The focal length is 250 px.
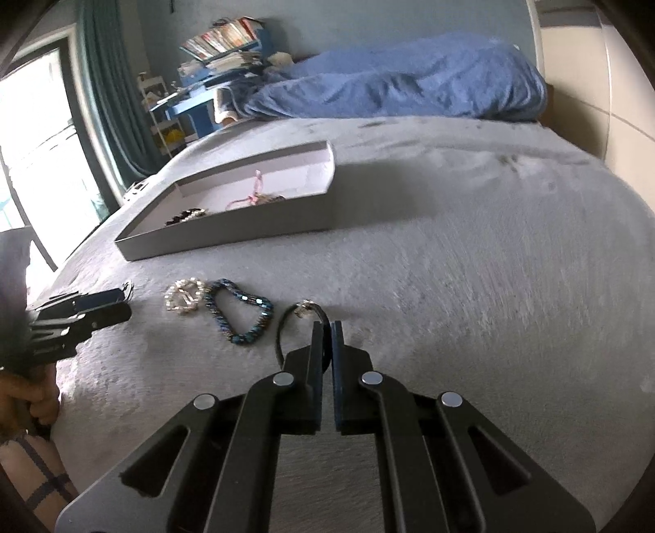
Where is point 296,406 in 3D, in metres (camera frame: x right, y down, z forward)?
(-0.008, 0.039, 0.064)

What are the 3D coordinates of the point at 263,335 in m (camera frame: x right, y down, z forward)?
(-0.039, 0.042, 0.153)

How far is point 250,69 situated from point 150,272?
1.438m

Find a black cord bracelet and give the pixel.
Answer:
[292,328]

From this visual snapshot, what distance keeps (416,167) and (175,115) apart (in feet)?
6.097

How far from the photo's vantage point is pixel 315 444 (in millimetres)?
97

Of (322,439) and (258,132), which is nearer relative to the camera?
(322,439)

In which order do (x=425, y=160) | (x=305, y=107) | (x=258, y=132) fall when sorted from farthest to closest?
(x=305, y=107) → (x=258, y=132) → (x=425, y=160)

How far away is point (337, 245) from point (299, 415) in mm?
162

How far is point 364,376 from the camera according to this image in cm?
7.3

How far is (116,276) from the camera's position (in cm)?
25.4

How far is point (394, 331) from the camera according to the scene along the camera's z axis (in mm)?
139

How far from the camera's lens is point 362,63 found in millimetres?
820

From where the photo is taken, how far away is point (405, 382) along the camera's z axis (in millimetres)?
114

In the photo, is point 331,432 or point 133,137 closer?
point 331,432

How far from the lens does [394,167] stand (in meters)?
0.326

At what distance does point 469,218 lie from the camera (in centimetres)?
20.6

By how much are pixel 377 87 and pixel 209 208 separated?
0.798 meters
